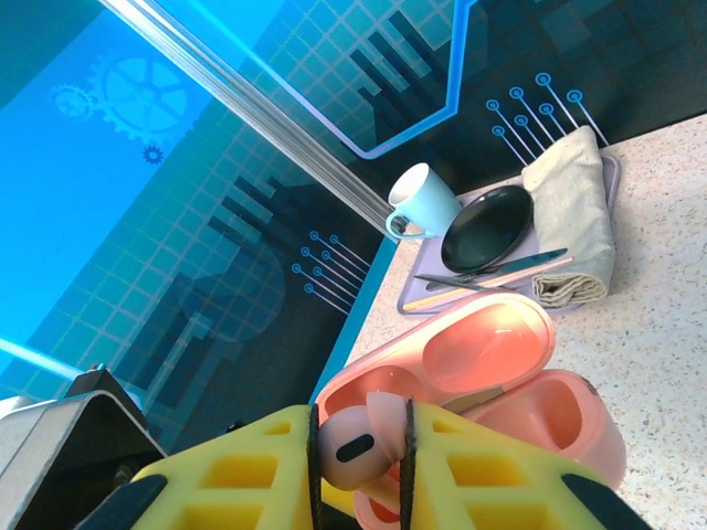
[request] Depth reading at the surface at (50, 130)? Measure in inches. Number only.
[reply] 23.6
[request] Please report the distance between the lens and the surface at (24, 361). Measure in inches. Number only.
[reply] 21.7
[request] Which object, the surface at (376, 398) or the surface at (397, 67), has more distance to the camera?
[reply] surface at (397, 67)
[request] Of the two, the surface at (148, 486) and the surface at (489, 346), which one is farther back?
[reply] surface at (489, 346)
